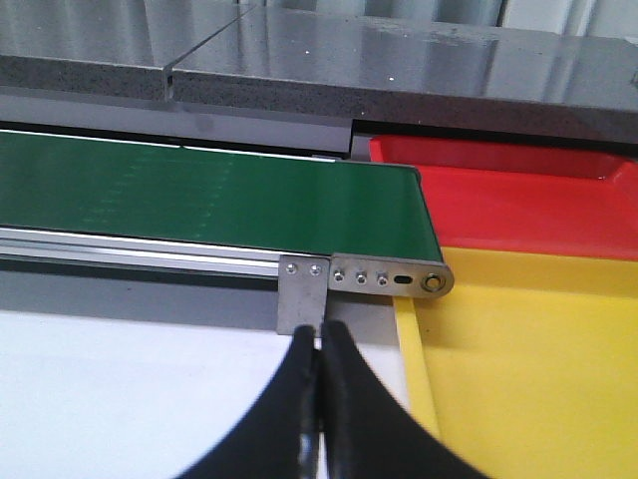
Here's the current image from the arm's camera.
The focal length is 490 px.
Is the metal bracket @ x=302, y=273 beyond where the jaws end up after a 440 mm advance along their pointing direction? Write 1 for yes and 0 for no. 0
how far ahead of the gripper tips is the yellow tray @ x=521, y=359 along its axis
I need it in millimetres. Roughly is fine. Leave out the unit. 193
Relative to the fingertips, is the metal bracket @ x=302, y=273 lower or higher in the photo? higher
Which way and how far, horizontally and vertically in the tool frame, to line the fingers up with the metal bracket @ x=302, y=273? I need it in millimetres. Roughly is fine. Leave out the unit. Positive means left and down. 13, 71
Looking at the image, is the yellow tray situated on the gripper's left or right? right
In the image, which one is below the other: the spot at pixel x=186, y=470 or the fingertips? the spot at pixel x=186, y=470
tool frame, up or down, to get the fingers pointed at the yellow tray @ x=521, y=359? down
